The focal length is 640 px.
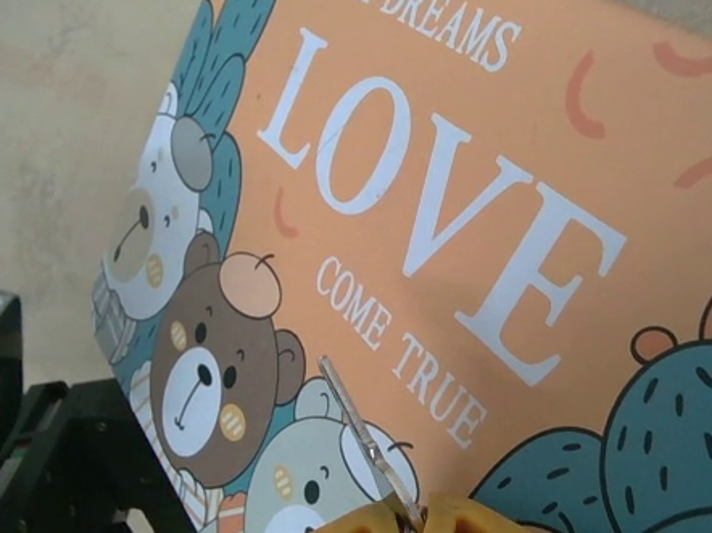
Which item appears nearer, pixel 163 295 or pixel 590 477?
pixel 590 477

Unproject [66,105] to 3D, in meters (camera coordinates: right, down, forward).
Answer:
(-0.183, -0.102, 0.425)

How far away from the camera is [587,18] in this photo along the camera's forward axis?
85 mm

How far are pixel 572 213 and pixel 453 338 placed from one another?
0.026 metres

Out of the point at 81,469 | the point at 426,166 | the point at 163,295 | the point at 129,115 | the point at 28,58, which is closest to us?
the point at 426,166

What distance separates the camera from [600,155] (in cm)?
8.1

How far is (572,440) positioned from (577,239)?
27 mm

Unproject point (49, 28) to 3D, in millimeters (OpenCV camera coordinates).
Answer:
(-208, -162, 461)

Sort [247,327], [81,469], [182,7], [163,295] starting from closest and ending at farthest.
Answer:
[247,327]
[163,295]
[81,469]
[182,7]

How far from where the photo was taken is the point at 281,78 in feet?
0.442

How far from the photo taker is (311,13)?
0.129 meters

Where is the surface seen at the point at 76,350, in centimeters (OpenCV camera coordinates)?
(-16.0, 4.9, 37.6)

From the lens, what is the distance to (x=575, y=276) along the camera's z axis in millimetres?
82

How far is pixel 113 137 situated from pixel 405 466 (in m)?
0.322

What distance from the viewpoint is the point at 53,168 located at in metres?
0.428

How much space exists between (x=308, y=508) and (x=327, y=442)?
13 mm

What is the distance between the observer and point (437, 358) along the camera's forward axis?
9.7 cm

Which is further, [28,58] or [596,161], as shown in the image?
[28,58]

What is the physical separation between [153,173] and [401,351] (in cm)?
9.8

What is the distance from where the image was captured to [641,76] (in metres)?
0.078

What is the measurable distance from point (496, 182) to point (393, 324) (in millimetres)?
29

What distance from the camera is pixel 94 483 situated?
0.192m

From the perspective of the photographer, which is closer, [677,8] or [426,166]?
[426,166]
